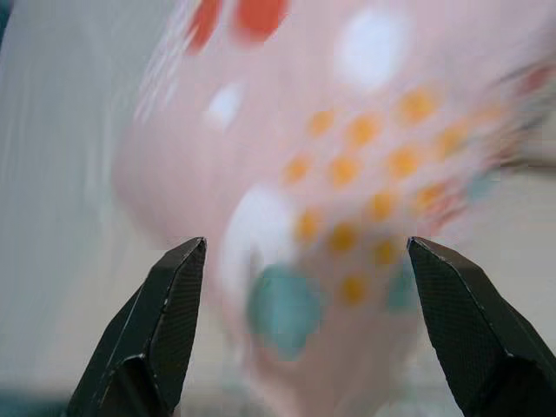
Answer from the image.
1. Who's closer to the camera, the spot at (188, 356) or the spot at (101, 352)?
The spot at (101, 352)
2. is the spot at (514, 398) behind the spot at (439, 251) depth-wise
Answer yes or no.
No
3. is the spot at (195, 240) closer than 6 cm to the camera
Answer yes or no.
No
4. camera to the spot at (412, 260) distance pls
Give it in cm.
11.6 cm
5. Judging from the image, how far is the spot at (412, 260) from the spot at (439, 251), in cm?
1.9 cm
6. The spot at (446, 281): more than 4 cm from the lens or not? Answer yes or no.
Yes
